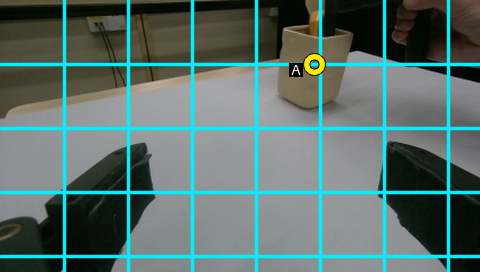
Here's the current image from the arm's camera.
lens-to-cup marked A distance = 338 mm
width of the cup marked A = 99 mm
